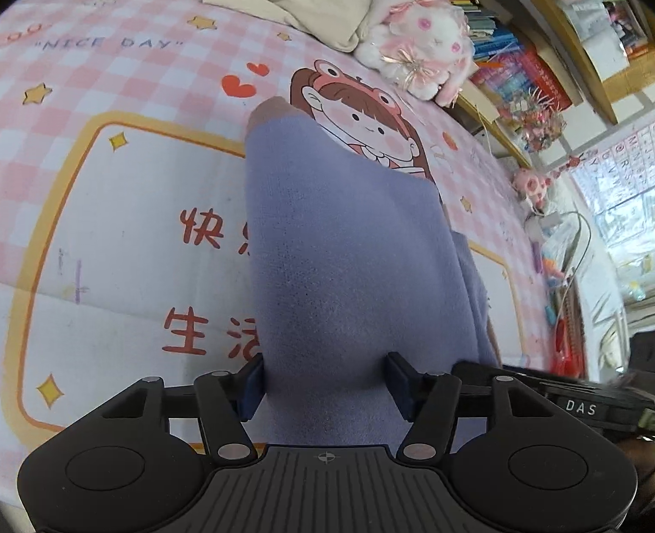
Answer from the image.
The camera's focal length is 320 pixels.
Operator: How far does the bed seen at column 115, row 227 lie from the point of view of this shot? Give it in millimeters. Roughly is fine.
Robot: 148 mm
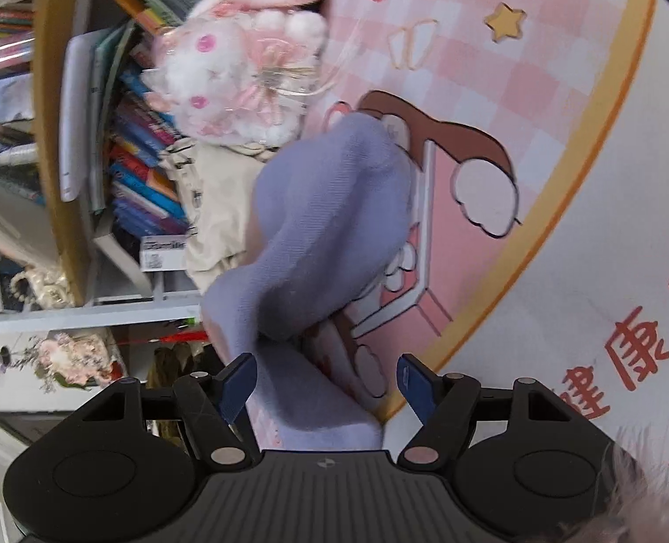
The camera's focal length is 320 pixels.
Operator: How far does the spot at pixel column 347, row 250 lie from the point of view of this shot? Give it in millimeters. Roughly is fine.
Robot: 218 mm
